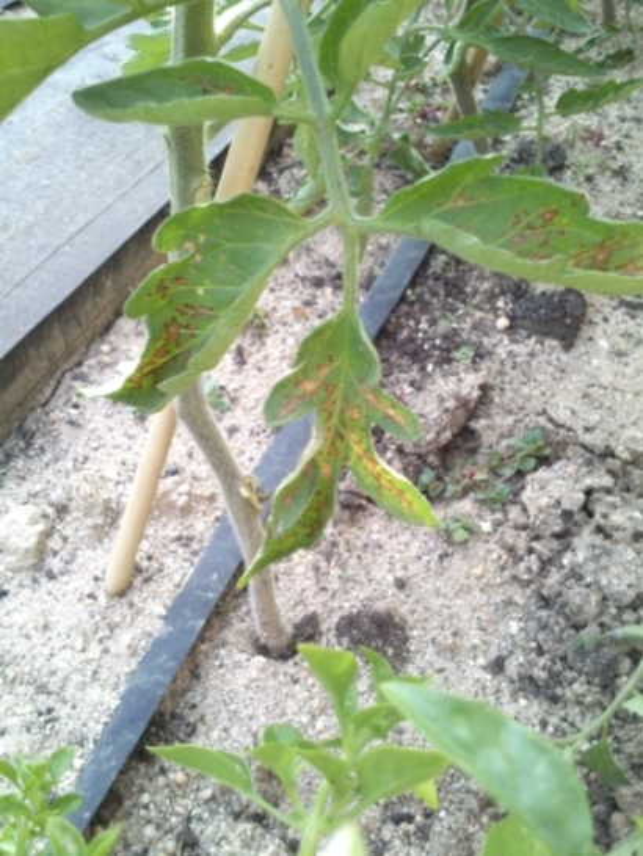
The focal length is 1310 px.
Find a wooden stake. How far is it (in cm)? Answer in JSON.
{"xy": [140, 500], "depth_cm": 75.5}
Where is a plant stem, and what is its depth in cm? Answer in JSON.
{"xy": [239, 515], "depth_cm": 70.3}
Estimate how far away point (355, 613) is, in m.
0.801
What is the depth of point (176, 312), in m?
0.531
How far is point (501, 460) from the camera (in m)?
0.876
